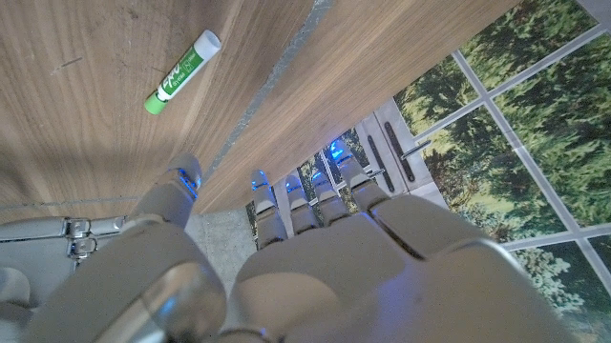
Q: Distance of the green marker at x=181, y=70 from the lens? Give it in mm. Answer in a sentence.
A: I'd estimate 222 mm.
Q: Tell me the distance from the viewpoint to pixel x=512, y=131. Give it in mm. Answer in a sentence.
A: I'd estimate 304 mm.
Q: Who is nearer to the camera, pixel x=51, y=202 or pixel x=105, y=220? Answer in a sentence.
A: Pixel x=105, y=220 is in front.
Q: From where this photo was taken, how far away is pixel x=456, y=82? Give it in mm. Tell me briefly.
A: 353 mm.
